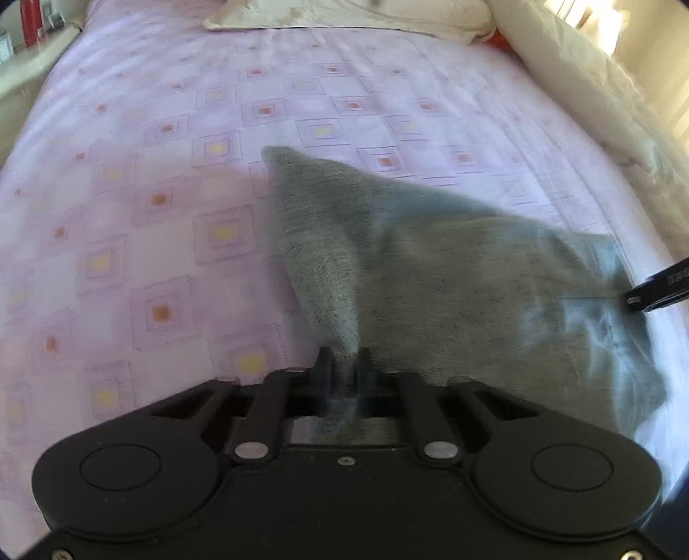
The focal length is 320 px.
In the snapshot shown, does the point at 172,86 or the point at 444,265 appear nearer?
the point at 444,265

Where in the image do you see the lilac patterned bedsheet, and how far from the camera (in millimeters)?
(150, 215), 173 millimeters

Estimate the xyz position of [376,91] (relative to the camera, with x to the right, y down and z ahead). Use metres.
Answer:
(0.026, -0.194, 0.290)

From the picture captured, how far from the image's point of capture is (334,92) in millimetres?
271

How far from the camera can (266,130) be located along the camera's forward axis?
226mm

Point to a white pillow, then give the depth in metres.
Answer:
(344, 17), 0.410 metres

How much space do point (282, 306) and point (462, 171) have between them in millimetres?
187

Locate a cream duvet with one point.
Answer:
(603,86)

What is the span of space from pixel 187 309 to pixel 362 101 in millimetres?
239

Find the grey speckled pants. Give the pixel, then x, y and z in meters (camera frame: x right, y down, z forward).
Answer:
[430, 275], at (0.042, -0.003, 0.166)

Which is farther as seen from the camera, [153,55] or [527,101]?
[527,101]

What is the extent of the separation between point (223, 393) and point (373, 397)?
0.144ft

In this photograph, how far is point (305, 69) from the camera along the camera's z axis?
288mm

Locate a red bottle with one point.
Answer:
(32, 21)

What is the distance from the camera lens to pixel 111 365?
12.9 cm

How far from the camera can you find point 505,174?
264 millimetres

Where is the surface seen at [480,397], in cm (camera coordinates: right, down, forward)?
(3.7, 3.3, 8.2)

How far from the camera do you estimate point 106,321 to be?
5.43 inches

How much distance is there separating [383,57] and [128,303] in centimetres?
40.0

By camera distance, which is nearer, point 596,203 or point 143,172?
point 143,172

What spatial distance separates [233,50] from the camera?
0.958ft

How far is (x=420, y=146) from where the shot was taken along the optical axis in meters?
0.254
